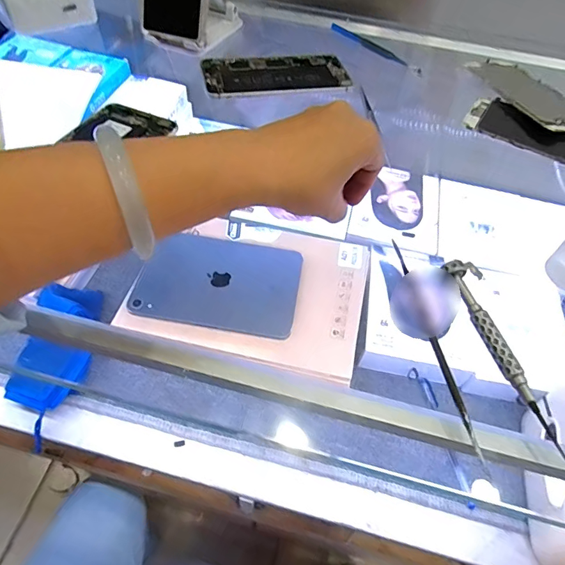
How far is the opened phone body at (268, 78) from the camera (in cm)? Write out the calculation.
Edges: (203, 79), (348, 74)
Real size ≈ 15.6 cm
Apparent size = sqrt((348 - 203)^2 + (79 - 74)^2) = 145 px
Focal length ≈ 420 px
Depth = focal length * real size / apparent size = 420 * 15.6 / 145 = 45.2 cm
